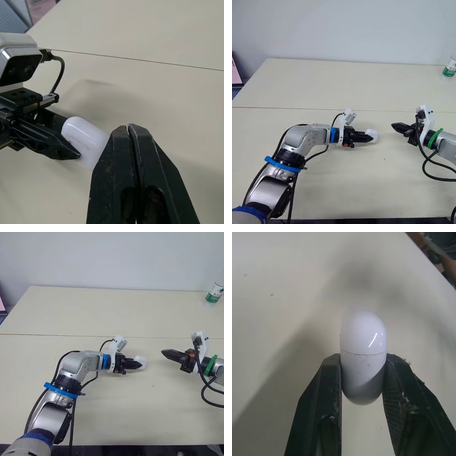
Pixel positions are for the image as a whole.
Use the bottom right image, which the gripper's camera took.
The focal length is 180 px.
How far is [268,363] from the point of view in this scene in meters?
0.113

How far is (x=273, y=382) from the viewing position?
10.8cm

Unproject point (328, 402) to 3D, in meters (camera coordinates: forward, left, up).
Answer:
(0.063, 0.005, -0.020)

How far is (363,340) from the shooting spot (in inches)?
2.89

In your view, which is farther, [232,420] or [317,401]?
[232,420]

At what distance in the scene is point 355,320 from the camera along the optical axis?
0.076 metres

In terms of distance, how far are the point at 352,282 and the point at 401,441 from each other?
0.620 ft

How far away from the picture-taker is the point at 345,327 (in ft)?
0.251

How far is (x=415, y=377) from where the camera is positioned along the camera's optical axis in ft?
0.227

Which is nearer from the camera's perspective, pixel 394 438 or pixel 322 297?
pixel 394 438

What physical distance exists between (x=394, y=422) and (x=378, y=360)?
0.024 m

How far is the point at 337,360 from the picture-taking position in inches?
3.11

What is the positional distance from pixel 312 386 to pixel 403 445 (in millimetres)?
38

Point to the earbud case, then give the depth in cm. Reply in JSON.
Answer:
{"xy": [363, 349], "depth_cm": 7.4}

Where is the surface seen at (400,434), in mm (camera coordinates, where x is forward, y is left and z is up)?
(64, -20, -32)

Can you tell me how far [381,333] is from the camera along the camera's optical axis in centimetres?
7.6

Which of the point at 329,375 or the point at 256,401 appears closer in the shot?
the point at 329,375
